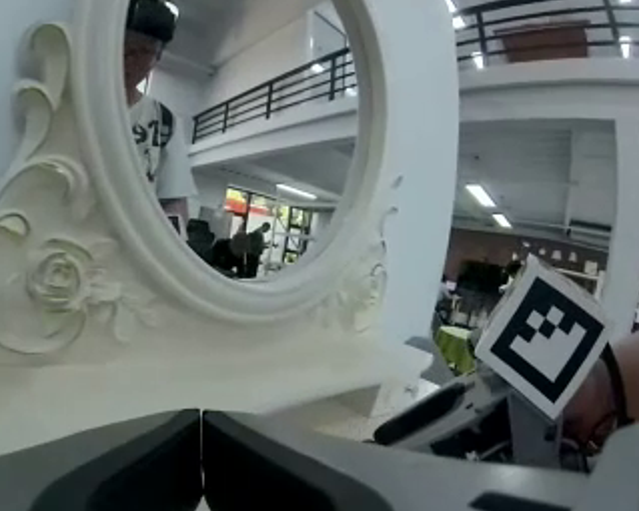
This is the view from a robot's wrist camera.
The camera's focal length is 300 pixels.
Seen from the camera, pixel column 307, row 121 lies at a depth of 374.5 centimeters.
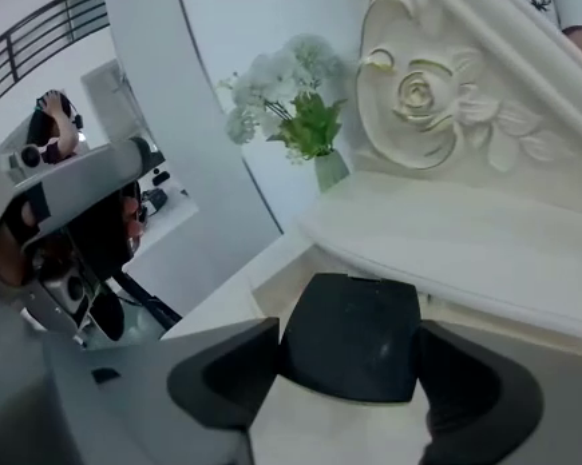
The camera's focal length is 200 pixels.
Seen from the camera, pixel column 242, row 155 lies at a depth of 78.8 centimeters.
